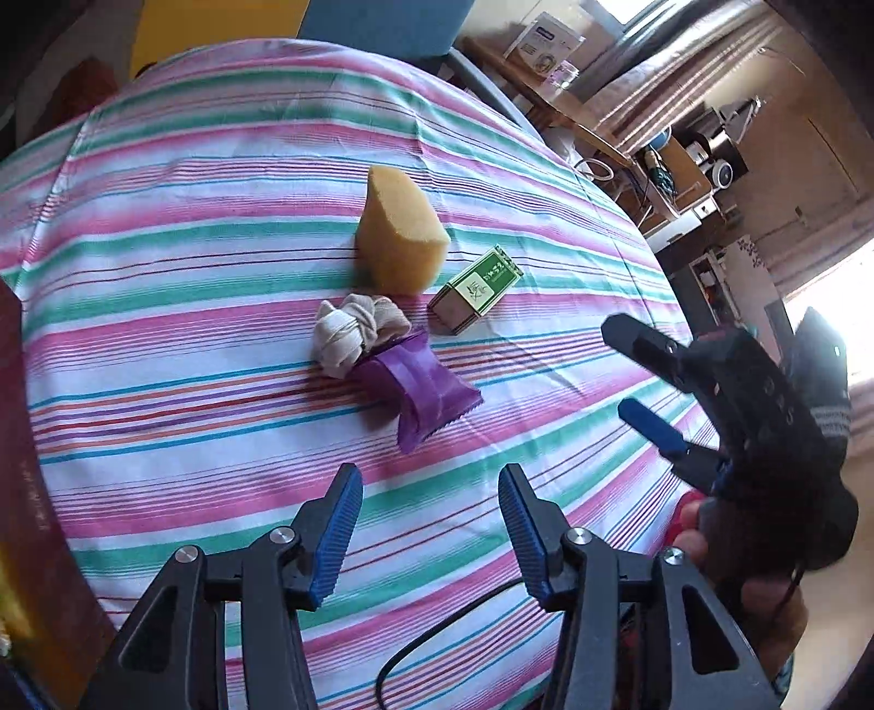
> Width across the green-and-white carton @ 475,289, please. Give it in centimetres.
~3.0 cm.
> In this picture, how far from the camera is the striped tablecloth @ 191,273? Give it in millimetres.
~152 mm.
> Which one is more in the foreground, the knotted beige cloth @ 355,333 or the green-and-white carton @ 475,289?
The knotted beige cloth.
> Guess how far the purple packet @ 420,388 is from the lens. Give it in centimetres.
~16.2 cm.
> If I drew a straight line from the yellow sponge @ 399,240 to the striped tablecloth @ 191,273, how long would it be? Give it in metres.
~0.123 m.
